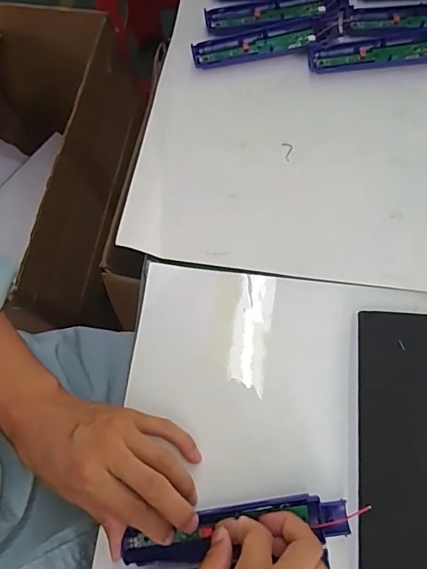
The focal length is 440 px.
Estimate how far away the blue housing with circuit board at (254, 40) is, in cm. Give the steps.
Edges: (192, 57), (335, 29)
Physical span ~ 16.7 cm
Span in pixels = sqrt((335 - 192)**2 + (57 - 29)**2) = 146 px
Distance = focal length * physical span / span in pixels = 440 * 16.7 / 146 = 50.3 cm
